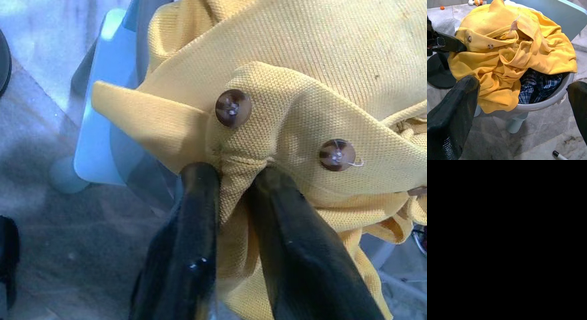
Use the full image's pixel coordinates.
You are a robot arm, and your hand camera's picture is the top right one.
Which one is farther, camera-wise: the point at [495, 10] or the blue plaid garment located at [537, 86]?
the blue plaid garment located at [537, 86]
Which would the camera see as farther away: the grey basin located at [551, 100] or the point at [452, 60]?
the grey basin located at [551, 100]
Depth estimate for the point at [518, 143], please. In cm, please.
roughly 83.2 centimetres
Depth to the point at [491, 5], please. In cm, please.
roughly 29.6 centimetres
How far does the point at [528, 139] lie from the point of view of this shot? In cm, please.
roughly 85.1 centimetres
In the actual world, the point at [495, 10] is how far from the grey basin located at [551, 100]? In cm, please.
roughly 25.0 centimetres
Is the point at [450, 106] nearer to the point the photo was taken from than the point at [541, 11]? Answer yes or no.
yes
